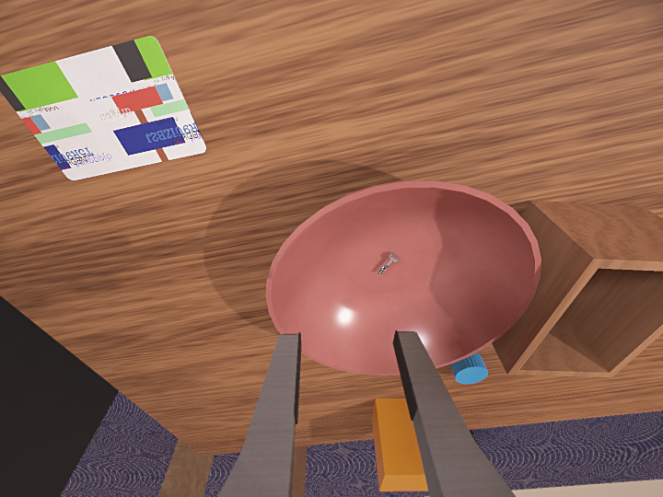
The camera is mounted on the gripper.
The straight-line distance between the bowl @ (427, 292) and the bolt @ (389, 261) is 2 in.
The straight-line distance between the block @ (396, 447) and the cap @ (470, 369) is 4 in.
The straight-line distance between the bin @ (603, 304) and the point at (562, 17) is 7 in.
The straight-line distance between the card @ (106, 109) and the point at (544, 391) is 18 in.
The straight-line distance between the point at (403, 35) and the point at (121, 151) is 6 in.
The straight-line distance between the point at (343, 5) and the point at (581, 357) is 10 in.
